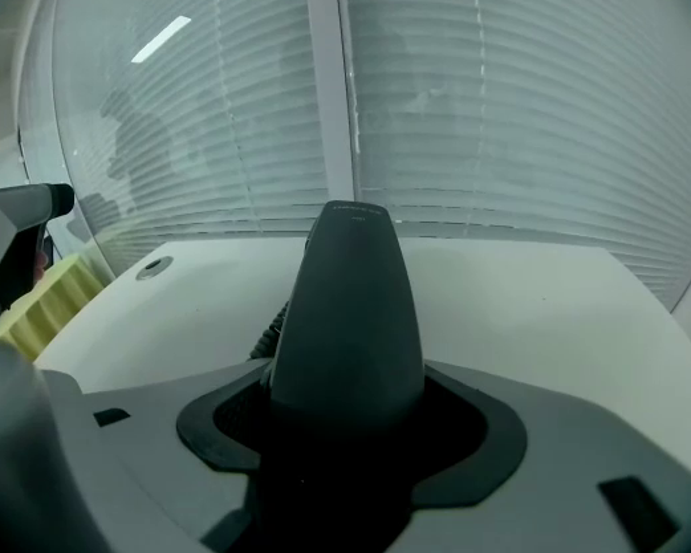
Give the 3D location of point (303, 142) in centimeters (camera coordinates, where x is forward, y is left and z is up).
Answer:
(23.3, 5.8, 18.0)

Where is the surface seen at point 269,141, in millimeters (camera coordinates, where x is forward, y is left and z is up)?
(238, 109, 190)

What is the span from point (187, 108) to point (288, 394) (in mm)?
422

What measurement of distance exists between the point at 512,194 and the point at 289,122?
316mm

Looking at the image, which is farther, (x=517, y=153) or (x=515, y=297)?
(x=517, y=153)

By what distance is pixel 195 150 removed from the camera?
258mm

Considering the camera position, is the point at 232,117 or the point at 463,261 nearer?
the point at 463,261

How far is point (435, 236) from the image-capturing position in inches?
10.56

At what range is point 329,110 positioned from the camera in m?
0.187

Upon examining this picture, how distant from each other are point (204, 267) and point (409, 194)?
0.290m

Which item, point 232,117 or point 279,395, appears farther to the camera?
point 232,117

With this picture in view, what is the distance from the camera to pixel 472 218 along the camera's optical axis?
0.242 m

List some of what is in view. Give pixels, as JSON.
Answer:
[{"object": "handset", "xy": [348, 309]}]

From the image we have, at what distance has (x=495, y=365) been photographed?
0.340ft

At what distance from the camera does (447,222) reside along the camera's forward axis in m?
0.254

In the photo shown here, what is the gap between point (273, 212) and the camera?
0.309 m

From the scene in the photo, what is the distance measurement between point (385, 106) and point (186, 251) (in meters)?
0.365

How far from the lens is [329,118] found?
192 millimetres
